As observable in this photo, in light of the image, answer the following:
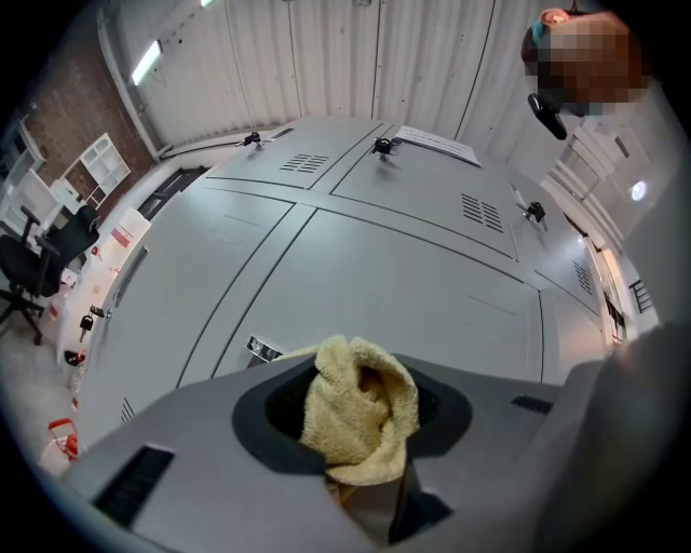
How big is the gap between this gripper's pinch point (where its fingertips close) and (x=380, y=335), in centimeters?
2.0

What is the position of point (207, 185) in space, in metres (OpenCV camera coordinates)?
(-0.262, -0.168, 0.227)

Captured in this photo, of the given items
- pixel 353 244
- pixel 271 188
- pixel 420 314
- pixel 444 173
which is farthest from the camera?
pixel 444 173

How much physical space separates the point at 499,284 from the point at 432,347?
108mm

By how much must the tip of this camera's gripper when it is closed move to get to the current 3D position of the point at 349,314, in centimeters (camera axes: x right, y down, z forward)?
(-0.7, -2.2, 1.4)

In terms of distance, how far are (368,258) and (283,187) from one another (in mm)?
164

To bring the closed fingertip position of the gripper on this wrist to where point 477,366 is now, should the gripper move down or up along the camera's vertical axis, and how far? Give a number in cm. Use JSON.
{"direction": "down", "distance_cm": 2.2}

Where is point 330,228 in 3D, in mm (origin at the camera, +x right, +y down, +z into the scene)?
(-18, -48, 167)

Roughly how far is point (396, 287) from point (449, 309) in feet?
0.17

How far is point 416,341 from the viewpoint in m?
0.11

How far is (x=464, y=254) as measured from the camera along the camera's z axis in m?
0.15

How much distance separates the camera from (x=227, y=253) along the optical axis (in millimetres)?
152

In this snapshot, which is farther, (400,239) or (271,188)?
(271,188)

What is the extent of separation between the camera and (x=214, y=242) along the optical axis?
0.16m

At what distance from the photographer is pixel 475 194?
21.3 centimetres

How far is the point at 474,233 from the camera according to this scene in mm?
169

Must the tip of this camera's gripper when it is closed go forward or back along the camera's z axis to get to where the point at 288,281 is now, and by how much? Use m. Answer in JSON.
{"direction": "forward", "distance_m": 0.028}

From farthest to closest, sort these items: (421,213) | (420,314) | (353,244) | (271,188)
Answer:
(271,188) → (421,213) → (353,244) → (420,314)

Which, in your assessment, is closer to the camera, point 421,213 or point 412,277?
point 412,277

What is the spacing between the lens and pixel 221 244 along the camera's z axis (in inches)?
6.21

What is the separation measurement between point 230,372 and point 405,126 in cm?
63.9

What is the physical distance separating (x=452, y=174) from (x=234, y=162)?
0.44 m

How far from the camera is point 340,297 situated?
13.1 cm

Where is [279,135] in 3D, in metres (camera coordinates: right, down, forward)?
(-0.179, -0.363, 0.331)

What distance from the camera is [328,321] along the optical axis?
122 mm

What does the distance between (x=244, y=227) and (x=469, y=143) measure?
126.1 cm
